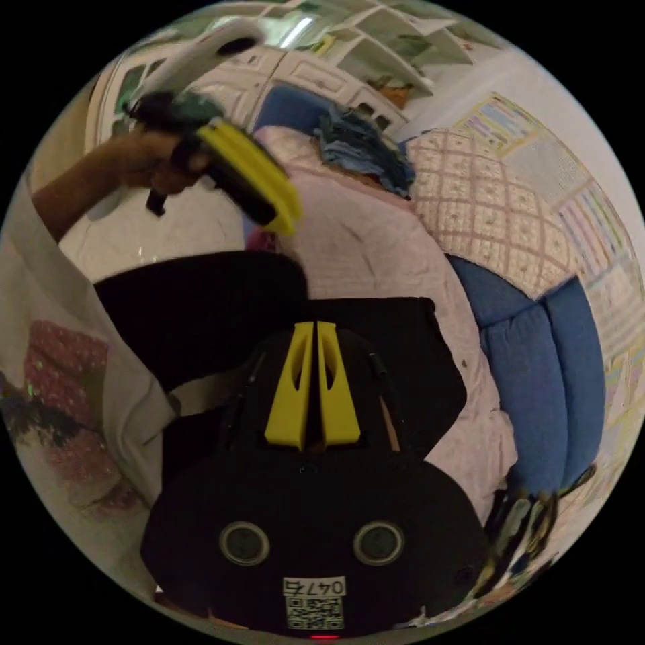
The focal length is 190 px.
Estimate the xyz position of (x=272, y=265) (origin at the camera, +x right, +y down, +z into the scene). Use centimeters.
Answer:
(-11.5, -13.8, 38.5)

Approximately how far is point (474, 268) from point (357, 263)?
30.55 inches

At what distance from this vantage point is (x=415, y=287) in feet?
2.20

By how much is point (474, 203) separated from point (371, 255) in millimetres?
858

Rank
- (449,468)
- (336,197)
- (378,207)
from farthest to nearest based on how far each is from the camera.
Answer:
(378,207), (336,197), (449,468)

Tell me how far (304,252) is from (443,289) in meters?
0.70

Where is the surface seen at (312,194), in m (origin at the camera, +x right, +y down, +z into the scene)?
(-0.047, -0.493, 0.591)

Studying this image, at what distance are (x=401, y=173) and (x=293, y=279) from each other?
104.9 centimetres

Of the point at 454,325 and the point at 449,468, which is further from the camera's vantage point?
the point at 454,325

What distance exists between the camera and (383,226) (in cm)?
74.0

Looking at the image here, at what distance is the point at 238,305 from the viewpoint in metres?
0.33

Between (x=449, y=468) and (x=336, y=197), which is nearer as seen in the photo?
(x=449, y=468)

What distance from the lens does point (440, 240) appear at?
0.93m

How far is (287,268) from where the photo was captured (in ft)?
1.34

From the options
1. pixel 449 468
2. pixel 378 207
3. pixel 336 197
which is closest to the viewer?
pixel 449 468

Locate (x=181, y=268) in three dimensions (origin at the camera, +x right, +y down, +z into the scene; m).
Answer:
(-0.279, -0.118, 0.292)

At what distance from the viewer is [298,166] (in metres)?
0.66

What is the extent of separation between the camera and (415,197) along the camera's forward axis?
979mm

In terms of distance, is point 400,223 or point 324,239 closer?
point 324,239

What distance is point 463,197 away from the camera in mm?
774

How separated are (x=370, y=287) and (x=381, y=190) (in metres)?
0.83

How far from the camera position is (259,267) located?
0.37m

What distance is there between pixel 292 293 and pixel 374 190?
3.053 ft
